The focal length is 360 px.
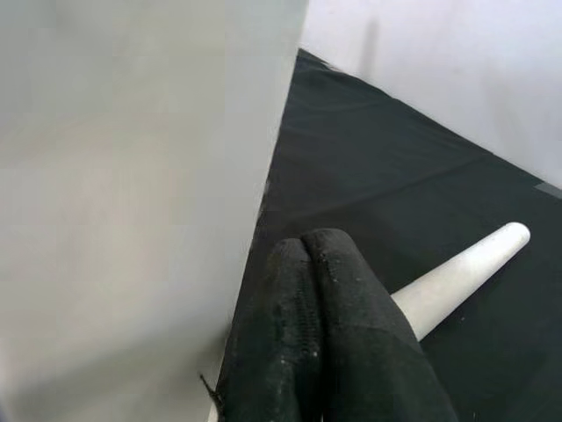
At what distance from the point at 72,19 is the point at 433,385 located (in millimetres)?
93

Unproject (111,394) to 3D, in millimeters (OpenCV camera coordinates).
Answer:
(-36, 38, 74)

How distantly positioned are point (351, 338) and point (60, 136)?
0.073 m

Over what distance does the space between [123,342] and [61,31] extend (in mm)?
63

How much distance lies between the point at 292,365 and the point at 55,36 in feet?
0.249

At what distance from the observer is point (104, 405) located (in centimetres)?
7.5

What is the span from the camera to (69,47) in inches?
2.85

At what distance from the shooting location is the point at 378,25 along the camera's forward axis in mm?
767

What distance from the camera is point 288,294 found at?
68 mm

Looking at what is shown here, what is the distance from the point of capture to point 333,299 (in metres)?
0.067

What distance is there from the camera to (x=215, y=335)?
79 mm

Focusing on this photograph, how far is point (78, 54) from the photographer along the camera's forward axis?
0.074 m

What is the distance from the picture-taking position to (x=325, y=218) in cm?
46.6

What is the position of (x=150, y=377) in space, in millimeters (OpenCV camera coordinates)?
(-29, 35, 76)

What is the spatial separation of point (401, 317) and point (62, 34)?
3.35 inches

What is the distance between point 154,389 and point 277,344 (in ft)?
0.117

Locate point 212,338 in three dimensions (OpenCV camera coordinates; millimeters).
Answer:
(-16, 28, 79)

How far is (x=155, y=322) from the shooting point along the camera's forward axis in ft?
0.239
